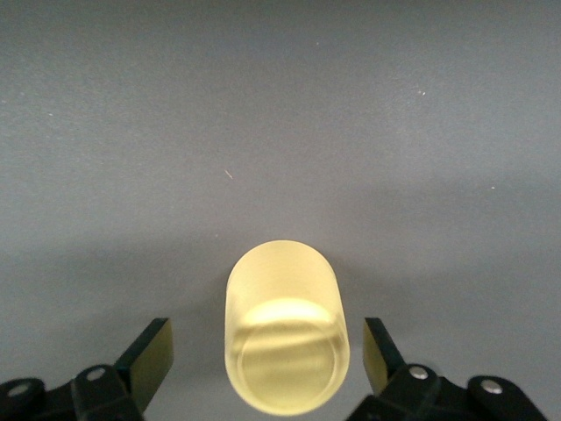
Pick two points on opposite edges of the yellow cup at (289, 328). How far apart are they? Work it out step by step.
Real size ≈ 5.8 cm
Edges: (225, 328), (345, 328)
Size in pixels = 345 - 225 = 120 px
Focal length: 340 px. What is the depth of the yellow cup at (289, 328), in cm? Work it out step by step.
Distance = focal length × real size / size in pixels = 340 × 5.8 / 120 = 16.4 cm
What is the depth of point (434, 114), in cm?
22.2
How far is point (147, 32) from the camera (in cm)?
20.6
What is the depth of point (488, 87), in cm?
22.2
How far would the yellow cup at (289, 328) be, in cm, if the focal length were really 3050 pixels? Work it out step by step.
Distance = focal length × real size / size in pixels = 3050 × 5.8 / 120 = 147.4 cm
